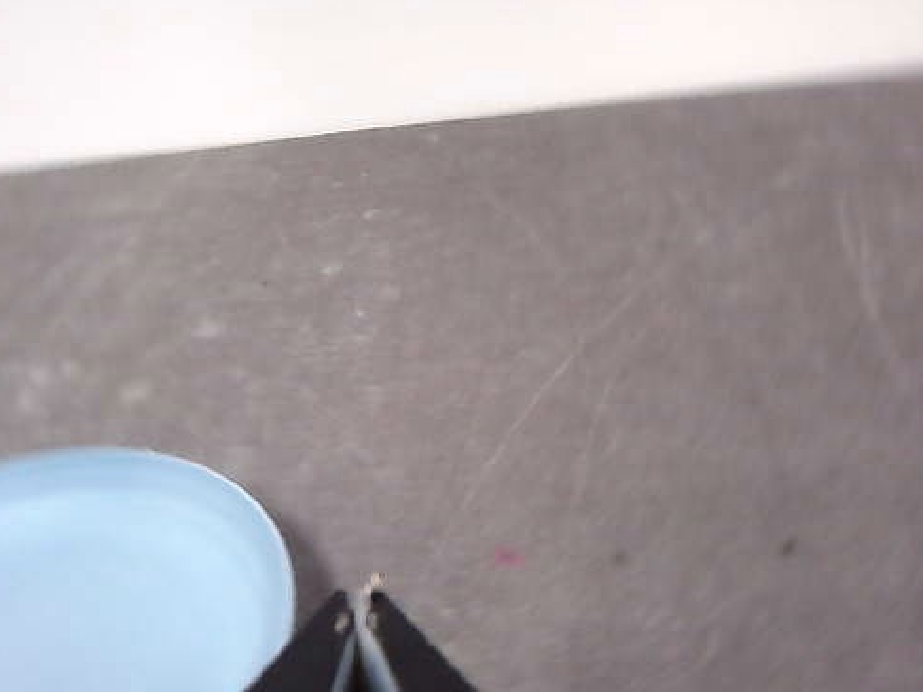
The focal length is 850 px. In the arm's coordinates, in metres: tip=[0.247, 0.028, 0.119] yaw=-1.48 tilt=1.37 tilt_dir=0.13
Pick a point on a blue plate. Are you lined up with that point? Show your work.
Blue plate: at (54, 611)
Going straight down, the gripper lands: below the image
Error right in the image ≈ -0.126 m
Error up in the image ≈ 0.127 m
Image right, in the arm's axes = (cos(yaw), sin(yaw)) = (cos(-1.48), sin(-1.48)) = (0.091, -0.996)
Image up, in the arm's axes = (-sin(yaw), cos(yaw)) = (0.996, 0.091)
Move = error right · image right + error up · image up = -0.126 · (0.091, -0.996) + 0.127 · (0.996, 0.091) = (0.115, 0.137) m
New position = tip + move = (0.247, 0.028) + (0.115, 0.137) = (0.362, 0.165) m
Length of the move = √(0.115² + 0.137²) = 0.179 m
Lined up (within 0.02 m)? 0.179 ≥ 0.02, so no
